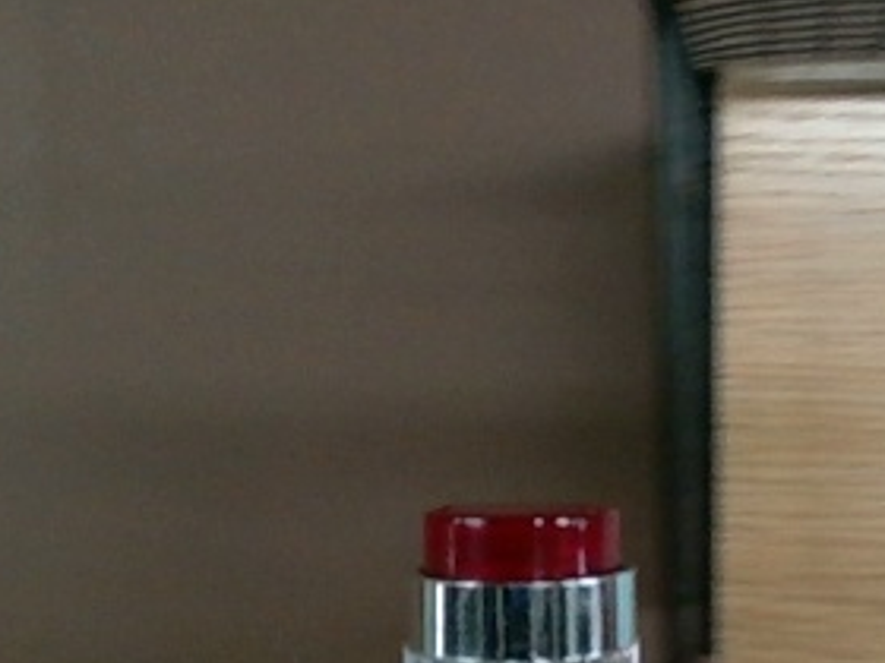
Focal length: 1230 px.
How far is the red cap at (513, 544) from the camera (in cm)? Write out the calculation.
Real size ≈ 2.3 cm
Edge pixels: (425, 544), (617, 544)
Size in the image = 617 − 425 = 192 px
Depth = focal length × real size ÷ size in the image = 1230 × 2.3 ÷ 192 = 14.7 cm
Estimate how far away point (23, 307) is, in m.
0.489
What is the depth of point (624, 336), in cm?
46.3
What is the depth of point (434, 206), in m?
0.463
